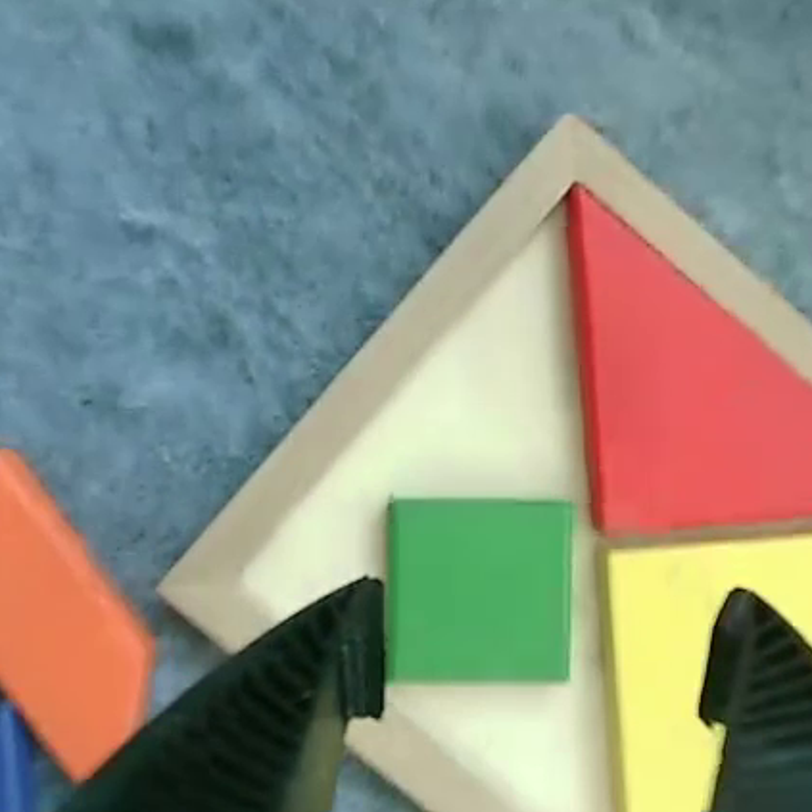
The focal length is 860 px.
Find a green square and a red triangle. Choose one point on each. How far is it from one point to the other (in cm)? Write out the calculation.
Green square: at (477, 590), depth ≈ 16.3 cm
Red triangle: at (686, 394), depth ≈ 16.6 cm
Difference across the image ≈ 5.5 cm
Depth difference = 16.6 − 16.3 = 0.3 cm
Distance = √(difference across the image² + depth difference²) = √(5.5² + 0.3²) = 5.5 cm
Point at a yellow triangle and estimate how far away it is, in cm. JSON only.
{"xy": [665, 644], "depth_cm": 16.6}
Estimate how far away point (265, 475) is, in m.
0.164
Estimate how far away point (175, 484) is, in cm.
17.1
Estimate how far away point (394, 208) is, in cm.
17.3
